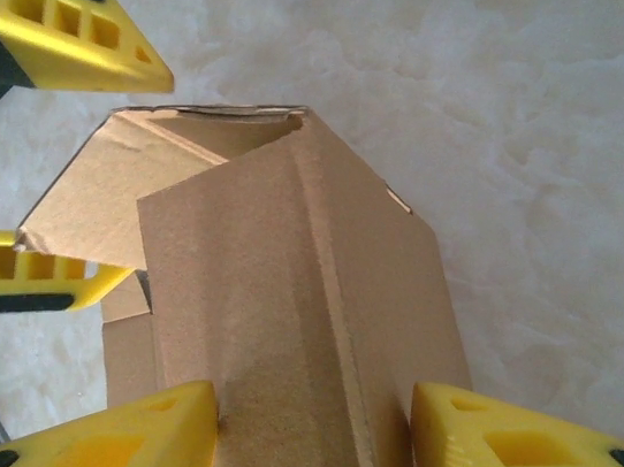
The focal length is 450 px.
Prompt: Which has the lower depth value, the spot at pixel (374,354) or the spot at pixel (606,134)?
Response: I'd say the spot at pixel (374,354).

Prompt: Is the spot at pixel (324,252) set back farther from the camera than the spot at pixel (616,427)? Write 1 for yes and 0 for no.
Response: 0

Prompt: please estimate depth for the spot at pixel (609,426)
Response: Approximately 17.9 centimeters.

Prompt: Could you estimate how far the spot at pixel (367,121) is from the camera?
Response: 25.0 centimeters, roughly.

Prompt: Work out how far the spot at pixel (539,395) is from the camera's viewpoint.
Response: Estimated at 19.2 centimeters.

